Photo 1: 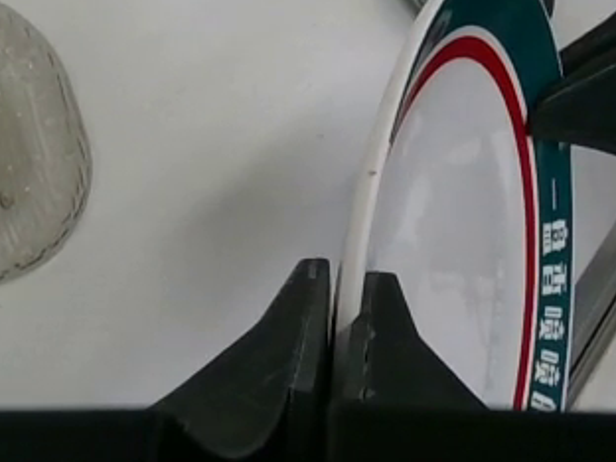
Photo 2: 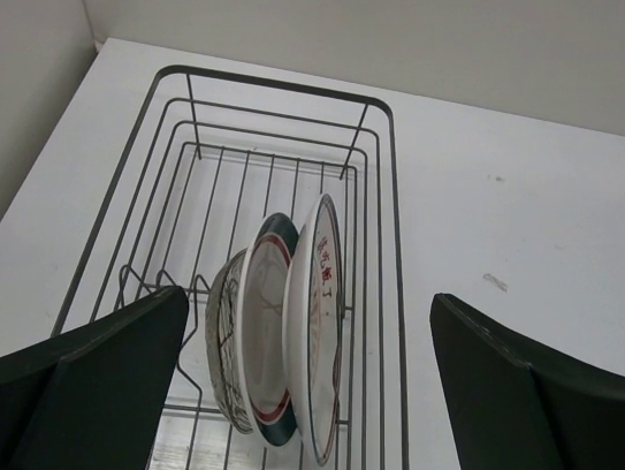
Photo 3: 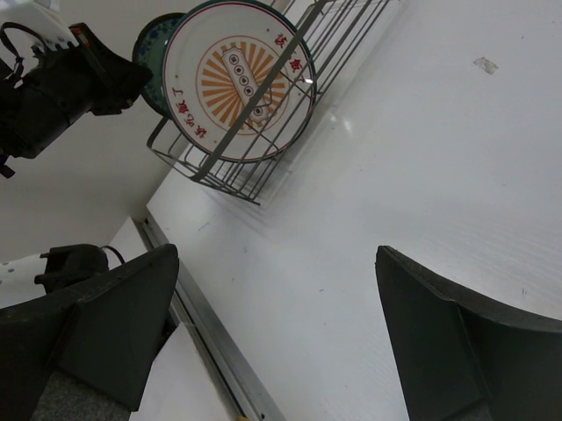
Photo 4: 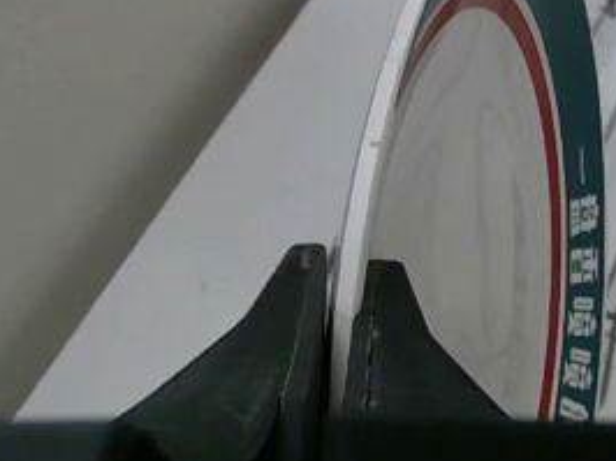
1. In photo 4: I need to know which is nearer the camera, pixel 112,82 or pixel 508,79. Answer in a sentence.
For pixel 112,82 versus pixel 508,79, closer to the camera is pixel 508,79.
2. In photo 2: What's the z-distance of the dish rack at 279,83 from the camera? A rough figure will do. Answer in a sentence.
The camera sees the dish rack at 279,83 at a depth of 488 mm.
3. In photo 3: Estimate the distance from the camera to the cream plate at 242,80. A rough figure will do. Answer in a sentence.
Looking through the camera, the cream plate at 242,80 is about 441 mm away.
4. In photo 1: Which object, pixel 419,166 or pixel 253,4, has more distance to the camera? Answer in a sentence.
In terms of distance to the camera, between pixel 419,166 and pixel 253,4 the larger belongs to pixel 253,4.
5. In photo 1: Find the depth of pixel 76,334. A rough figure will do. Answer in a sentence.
From where the picture was taken, pixel 76,334 is about 373 mm away.
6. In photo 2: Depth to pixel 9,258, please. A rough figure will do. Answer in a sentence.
From where the picture was taken, pixel 9,258 is about 450 mm away.
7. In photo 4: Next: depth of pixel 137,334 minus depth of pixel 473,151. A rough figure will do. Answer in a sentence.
Along the optical axis, pixel 137,334 lies beyond pixel 473,151 by 276 mm.
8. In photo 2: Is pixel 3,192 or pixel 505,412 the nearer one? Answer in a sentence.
For pixel 3,192 versus pixel 505,412, closer to the camera is pixel 505,412.
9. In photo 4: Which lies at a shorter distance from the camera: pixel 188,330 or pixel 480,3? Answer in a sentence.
Weighing pixel 188,330 against pixel 480,3 for camera distance, the nearer is pixel 480,3.
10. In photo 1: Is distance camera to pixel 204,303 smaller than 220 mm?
no
